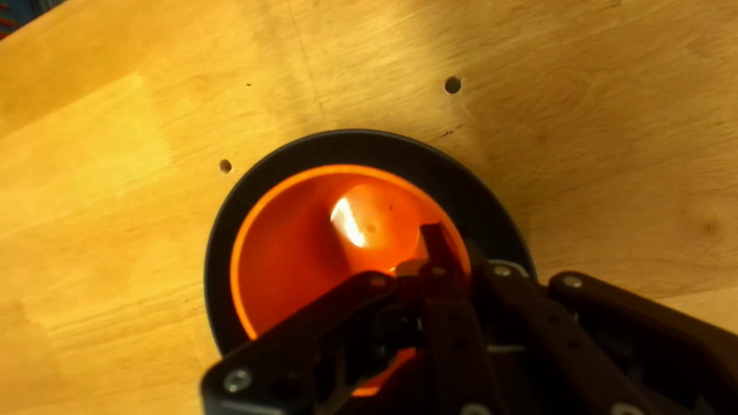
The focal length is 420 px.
the point at <538, 129> or the point at <643, 371> nearer to camera

point at <643, 371>

How much more remote from the camera is the point at <88, 100> than the point at <537, 207> (millimeters)? Just the number.

80

distance from camera to the point at <187, 250> (millimeters)? Just the number.

317

Along the viewing direction, how far away is the point at <634, 102> (millimeters)? Just the number.

218

Give me the range from the camera to the point at <704, 123>. [millimeters] Just the number.

211

So how far is the point at <187, 250> from the point at <88, 100> (millimeters)? Just the number.

137

